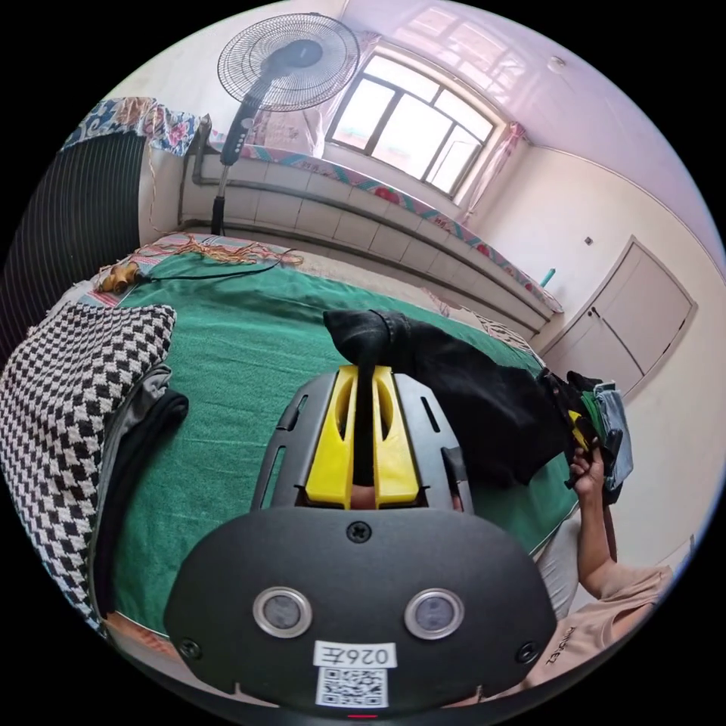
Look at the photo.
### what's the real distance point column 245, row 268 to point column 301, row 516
~75.7 cm.

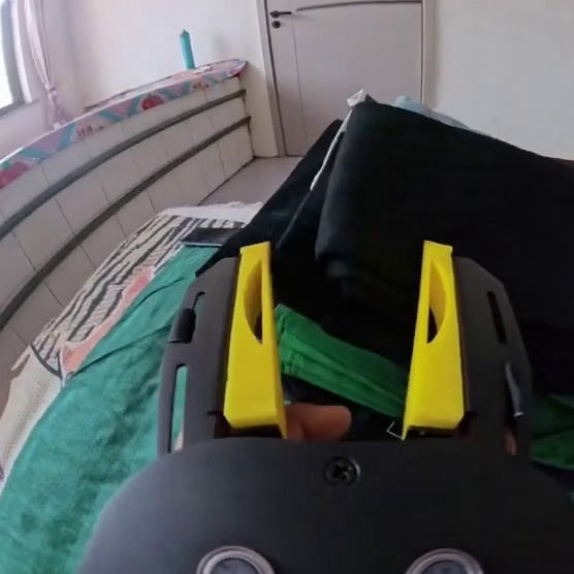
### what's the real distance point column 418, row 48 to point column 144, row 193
~212.2 cm.

